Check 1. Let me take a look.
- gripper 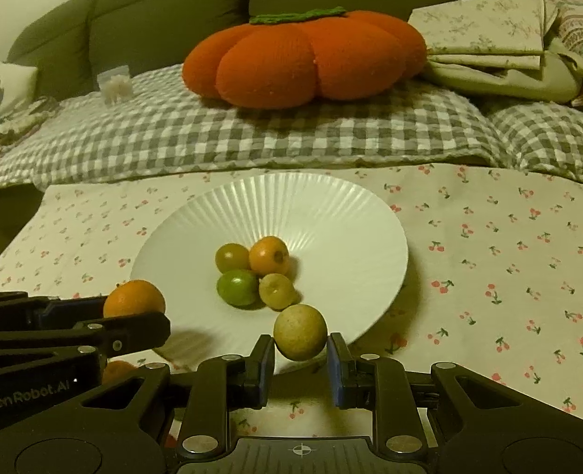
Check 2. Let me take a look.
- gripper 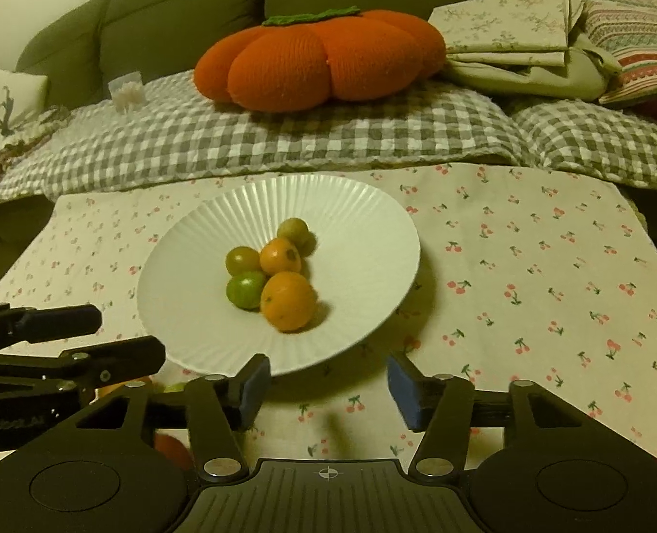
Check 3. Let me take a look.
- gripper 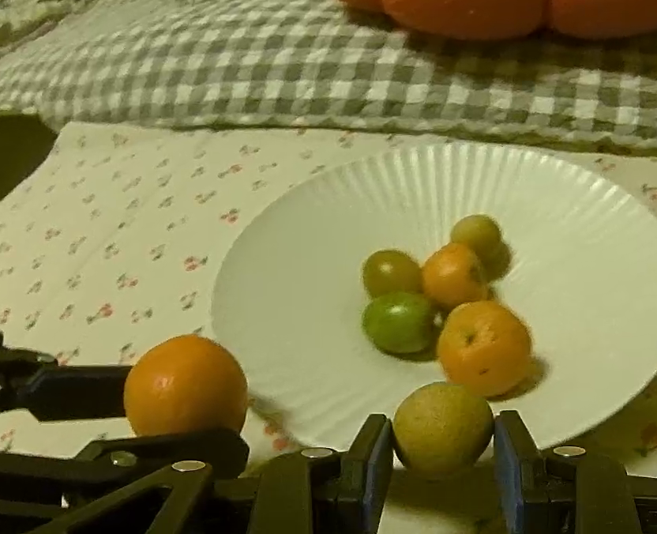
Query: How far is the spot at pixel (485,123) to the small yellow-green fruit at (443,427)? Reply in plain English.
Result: The vector from the spot at pixel (485,123) to the small yellow-green fruit at (443,427) has a length of 0.307 m.
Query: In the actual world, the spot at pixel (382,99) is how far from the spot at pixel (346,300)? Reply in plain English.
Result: The estimated distance from the spot at pixel (346,300) to the spot at pixel (382,99) is 0.199 m.
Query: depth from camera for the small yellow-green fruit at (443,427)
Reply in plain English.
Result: Measured from the camera, the small yellow-green fruit at (443,427) is 0.130 m away.
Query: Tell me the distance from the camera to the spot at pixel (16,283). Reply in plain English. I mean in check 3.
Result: By my estimate, the spot at pixel (16,283) is 0.383 m from the camera.
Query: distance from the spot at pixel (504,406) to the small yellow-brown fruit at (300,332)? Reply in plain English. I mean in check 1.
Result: The straight-line distance between the spot at pixel (504,406) and the small yellow-brown fruit at (300,332) is 0.085 m.
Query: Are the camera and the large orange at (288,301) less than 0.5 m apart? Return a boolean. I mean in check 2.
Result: True
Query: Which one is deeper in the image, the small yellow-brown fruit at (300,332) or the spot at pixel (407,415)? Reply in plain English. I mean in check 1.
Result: Of the spot at pixel (407,415) and the small yellow-brown fruit at (300,332), the one sitting further away is the small yellow-brown fruit at (300,332).
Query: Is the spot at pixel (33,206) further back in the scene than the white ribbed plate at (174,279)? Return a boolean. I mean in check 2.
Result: True
